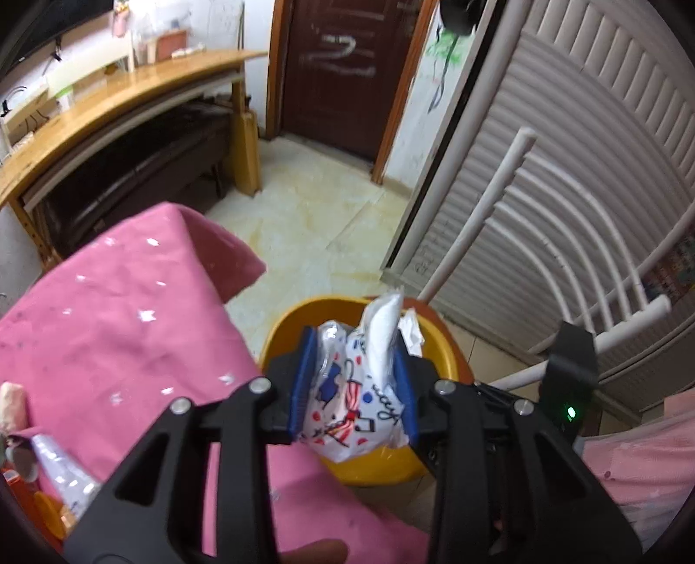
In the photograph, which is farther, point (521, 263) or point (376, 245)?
point (376, 245)

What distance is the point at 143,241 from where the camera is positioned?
0.18 m

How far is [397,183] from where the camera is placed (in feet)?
5.01

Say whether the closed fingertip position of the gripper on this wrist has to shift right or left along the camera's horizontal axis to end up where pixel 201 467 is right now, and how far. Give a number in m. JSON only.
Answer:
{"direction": "left", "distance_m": 0.042}

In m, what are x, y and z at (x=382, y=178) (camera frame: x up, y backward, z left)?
(0.587, -1.560, -0.184)

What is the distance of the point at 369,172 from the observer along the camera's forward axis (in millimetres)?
1641

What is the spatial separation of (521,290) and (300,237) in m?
1.00

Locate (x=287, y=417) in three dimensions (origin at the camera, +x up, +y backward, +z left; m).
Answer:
(-0.040, -0.067, 0.018)

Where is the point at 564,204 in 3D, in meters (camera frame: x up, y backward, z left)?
(0.107, -0.303, -0.324)

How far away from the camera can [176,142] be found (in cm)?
74.8

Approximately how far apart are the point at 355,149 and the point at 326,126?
25.4 cm

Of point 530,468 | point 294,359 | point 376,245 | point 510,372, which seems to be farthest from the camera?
point 376,245

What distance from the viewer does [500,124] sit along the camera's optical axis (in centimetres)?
51.1

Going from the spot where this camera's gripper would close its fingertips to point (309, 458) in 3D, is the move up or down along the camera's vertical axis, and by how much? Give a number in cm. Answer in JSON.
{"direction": "down", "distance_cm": 7.3}

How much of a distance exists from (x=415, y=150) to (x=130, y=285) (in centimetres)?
144.2

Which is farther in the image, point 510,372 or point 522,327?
point 510,372

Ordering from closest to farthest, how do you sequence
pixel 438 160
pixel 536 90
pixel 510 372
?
pixel 536 90 < pixel 438 160 < pixel 510 372

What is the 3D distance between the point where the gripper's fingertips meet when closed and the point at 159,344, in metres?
0.13

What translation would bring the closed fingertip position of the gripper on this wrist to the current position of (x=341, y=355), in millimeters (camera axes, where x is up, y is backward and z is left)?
(3, 27, 4)

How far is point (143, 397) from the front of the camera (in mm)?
118

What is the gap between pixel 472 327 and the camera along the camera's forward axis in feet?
3.34

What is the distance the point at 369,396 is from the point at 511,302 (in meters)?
0.94

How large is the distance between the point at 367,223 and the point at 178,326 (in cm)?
132.5

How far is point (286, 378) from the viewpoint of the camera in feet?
0.27

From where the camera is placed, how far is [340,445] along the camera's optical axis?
0.09m

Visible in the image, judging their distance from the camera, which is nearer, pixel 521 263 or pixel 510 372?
pixel 521 263

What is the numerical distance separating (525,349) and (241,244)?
1.13 meters
